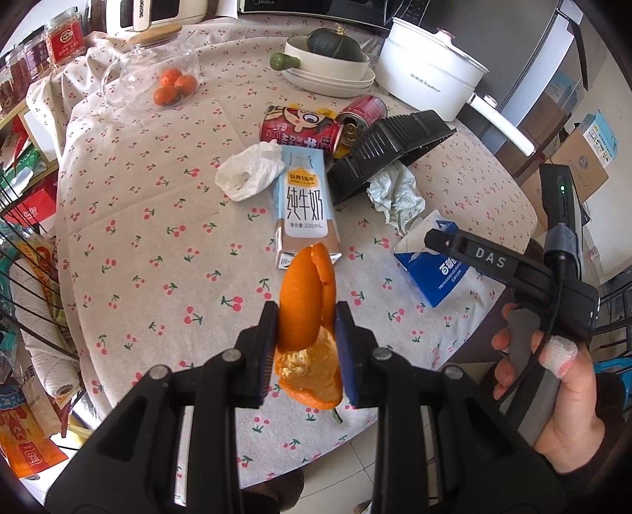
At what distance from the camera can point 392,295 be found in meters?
0.21

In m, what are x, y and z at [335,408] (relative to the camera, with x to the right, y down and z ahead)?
(0.024, 0.124, 0.159)

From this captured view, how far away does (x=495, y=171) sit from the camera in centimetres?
38.3

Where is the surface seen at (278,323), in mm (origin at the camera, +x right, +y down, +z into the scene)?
(-12, 34, 108)

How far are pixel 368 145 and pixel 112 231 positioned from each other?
0.25 m

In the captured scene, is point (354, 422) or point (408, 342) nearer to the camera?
point (354, 422)

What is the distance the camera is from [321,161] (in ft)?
0.74

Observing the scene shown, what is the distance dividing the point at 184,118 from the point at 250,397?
13.71 inches

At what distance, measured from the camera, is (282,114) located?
235mm

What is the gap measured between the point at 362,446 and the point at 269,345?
0.51 metres

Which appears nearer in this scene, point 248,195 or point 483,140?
point 248,195

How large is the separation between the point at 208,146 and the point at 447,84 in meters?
0.44

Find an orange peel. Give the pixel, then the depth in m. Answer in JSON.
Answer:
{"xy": [306, 300], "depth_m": 0.108}

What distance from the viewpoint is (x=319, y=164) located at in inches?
8.71

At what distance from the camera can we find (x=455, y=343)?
0.705ft

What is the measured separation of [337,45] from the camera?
0.952 ft

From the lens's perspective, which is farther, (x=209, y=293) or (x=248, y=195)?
(x=248, y=195)

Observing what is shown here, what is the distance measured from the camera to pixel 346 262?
8.71 inches

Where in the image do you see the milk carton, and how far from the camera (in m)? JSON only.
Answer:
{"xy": [306, 206], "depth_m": 0.197}

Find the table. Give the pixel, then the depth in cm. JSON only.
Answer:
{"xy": [150, 221], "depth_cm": 20.1}
